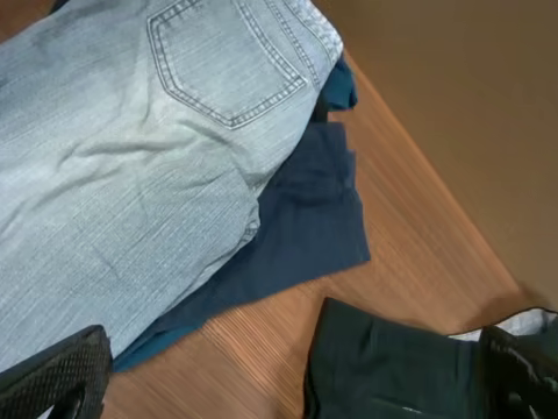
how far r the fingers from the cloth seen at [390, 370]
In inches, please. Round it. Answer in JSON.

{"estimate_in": 15}

